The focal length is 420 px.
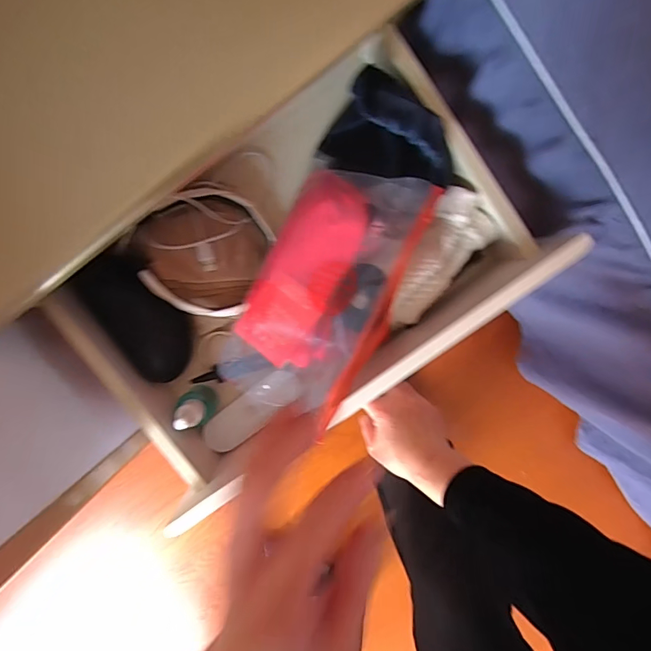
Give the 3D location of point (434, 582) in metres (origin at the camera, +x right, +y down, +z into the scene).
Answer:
(0.128, 0.303, 0.500)

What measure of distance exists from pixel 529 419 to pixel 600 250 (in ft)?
1.788

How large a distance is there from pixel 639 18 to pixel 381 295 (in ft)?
0.895

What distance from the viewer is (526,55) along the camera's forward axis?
340mm

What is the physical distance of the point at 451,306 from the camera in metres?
0.498

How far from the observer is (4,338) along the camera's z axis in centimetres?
42.3

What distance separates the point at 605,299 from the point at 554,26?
0.905ft

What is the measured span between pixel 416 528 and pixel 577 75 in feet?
1.732

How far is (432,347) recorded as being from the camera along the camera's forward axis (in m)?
0.415

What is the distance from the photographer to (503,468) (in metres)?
0.902

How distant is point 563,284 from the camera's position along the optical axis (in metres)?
0.534

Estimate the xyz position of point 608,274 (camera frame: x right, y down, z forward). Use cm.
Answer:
(28.5, -5.1, 42.8)

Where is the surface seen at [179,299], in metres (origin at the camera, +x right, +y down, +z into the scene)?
(-0.161, -0.029, 0.469)

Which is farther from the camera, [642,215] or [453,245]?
[453,245]

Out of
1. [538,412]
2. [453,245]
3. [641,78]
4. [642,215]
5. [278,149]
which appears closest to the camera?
[641,78]

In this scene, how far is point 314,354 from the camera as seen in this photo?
0.440 meters

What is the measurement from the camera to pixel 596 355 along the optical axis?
56.2 centimetres

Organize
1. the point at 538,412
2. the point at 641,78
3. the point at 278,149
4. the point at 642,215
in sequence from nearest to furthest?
the point at 641,78, the point at 642,215, the point at 278,149, the point at 538,412

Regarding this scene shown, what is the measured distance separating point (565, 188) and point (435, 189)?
120 millimetres

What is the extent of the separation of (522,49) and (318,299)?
271 mm

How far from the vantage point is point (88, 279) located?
44.4cm

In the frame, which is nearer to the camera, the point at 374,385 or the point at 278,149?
the point at 374,385
